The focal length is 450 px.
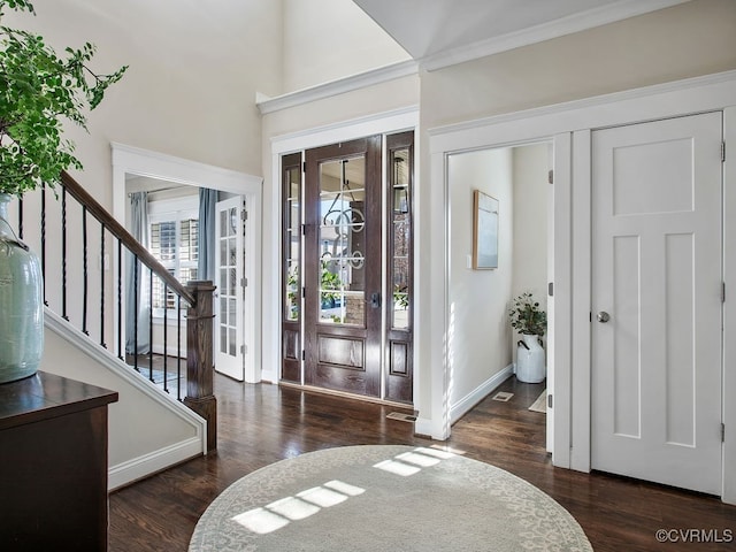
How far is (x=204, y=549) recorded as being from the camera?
1.86m

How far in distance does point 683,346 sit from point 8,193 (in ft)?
9.64

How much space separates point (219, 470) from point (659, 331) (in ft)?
8.56

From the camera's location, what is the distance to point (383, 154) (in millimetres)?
3979

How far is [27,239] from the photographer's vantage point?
2.99m

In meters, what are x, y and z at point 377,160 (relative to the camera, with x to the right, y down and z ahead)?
(0.09, -1.04, 4.01)

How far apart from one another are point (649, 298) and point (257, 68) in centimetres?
420

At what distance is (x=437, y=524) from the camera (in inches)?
81.0

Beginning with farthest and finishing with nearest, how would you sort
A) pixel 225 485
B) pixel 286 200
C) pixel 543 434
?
pixel 286 200, pixel 543 434, pixel 225 485

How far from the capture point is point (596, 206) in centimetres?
259

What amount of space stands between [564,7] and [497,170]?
2063mm

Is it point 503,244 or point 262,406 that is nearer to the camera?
point 262,406

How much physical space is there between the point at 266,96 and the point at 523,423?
4.05 metres

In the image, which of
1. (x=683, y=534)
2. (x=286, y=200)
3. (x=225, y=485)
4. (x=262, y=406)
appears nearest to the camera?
(x=683, y=534)

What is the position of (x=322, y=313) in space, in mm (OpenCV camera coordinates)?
(-442, 364, 4348)

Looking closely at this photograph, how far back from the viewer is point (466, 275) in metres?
3.72

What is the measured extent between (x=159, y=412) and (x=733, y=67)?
358cm

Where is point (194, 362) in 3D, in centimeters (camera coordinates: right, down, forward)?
(-109, 55, 283)

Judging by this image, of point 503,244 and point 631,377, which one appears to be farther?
point 503,244

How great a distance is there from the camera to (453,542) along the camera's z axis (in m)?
1.92

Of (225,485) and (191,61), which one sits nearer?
(225,485)

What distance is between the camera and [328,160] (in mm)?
4301

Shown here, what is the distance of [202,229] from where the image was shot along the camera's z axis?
564 centimetres
